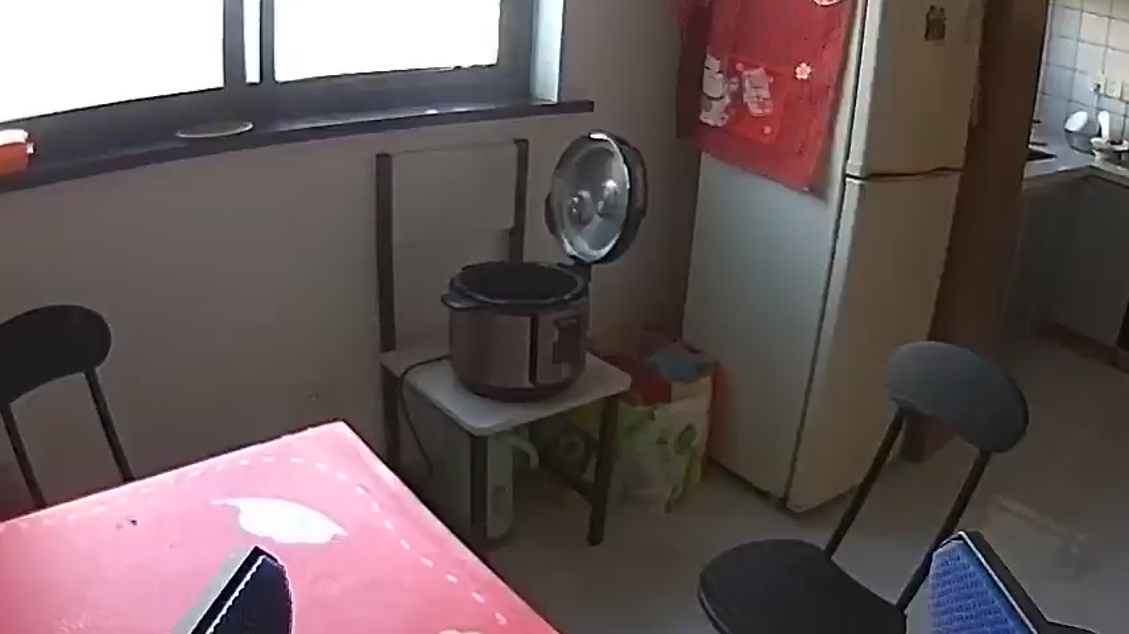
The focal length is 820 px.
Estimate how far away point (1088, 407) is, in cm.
262.6
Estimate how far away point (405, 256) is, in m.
1.68
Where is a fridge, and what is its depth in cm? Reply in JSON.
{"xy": [809, 288], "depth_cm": 178.5}
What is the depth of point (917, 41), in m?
1.56
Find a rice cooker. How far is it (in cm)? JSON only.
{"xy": [516, 318], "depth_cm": 146.0}
